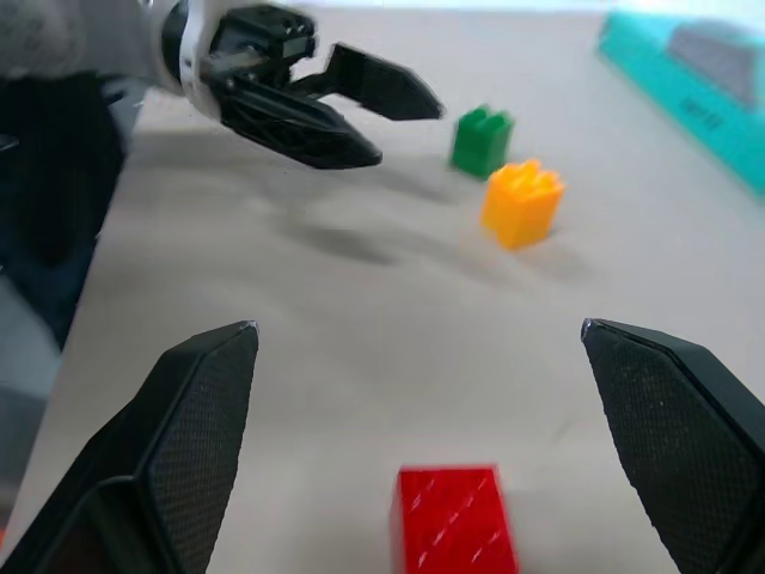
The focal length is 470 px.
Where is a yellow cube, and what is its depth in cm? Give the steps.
Pixel: (524, 194)
Endpoints: (504, 245), (536, 160)
Apparent span = sqrt((536 - 504)^2 + (245 - 160)^2) = 91 px
Physical span ≈ 5.2 cm
Depth = focal length * physical span / apparent span = 470 * 5.2 / 91 = 26.9 cm
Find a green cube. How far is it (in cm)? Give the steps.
Pixel: (482, 138)
Endpoints: (473, 175), (488, 110)
Apparent span = sqrt((488 - 473)^2 + (175 - 110)^2) = 67 px
Physical span ≈ 4.2 cm
Depth = focal length * physical span / apparent span = 470 * 4.2 / 67 = 29.5 cm
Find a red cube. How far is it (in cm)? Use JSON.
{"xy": [450, 529], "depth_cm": 12.8}
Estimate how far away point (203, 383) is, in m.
0.07
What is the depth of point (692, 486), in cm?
6.8
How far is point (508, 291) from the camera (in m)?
0.24
